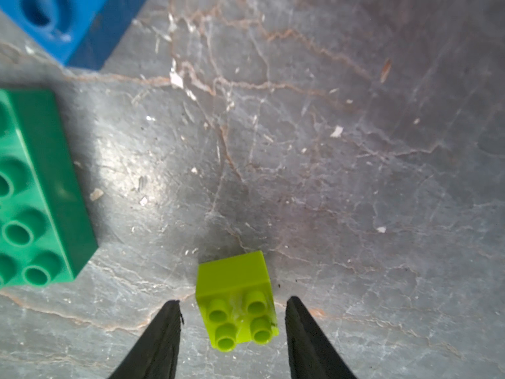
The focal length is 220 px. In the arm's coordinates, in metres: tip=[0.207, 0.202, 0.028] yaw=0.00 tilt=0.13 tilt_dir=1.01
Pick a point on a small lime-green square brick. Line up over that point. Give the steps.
Small lime-green square brick: at (234, 295)
Spot straight below the gripper: (232, 319)
Error right in the image ≈ 0.001 m
Error up in the image ≈ 0.013 m
Image right, in the arm's axes = (cos(yaw), sin(yaw)) = (cos(0.00), sin(0.00)) = (1.000, 0.000)
Image up, in the arm's axes = (-sin(yaw), cos(yaw)) = (0.000, 1.000)
Move = error right × image right + error up × image up = 0.001 × (1.000, 0.000) + 0.013 × (0.000, 1.000) = (0.001, 0.013) m
New position = tip + move = (0.207, 0.202) + (0.001, 0.013) = (0.208, 0.215) m
Length of the move = √(0.001² + 0.013²) = 0.013 m
Lined up before the move (within 0.02 m)? 0.013 < 0.02, so yes
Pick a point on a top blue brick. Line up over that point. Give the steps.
Top blue brick: at (78, 29)
Spot straight below the gripper: (232, 319)
Error right in the image ≈ -0.041 m
Error up in the image ≈ 0.097 m
Image right, in the arm's axes = (cos(yaw), sin(yaw)) = (cos(0.00), sin(0.00)) = (1.000, 0.000)
Image up, in the arm's axes = (-sin(yaw), cos(yaw)) = (0.000, 1.000)
Move = error right × image right + error up × image up = -0.041 × (1.000, 0.000) + 0.097 × (0.000, 1.000) = (-0.041, 0.097) m
New position = tip + move = (0.207, 0.202) + (-0.041, 0.097) = (0.166, 0.299) m
Length of the move = √((-0.041)² + 0.097²) = 0.105 m
Lined up before the move (within 0.02 m)? 0.105 ≥ 0.02, so no
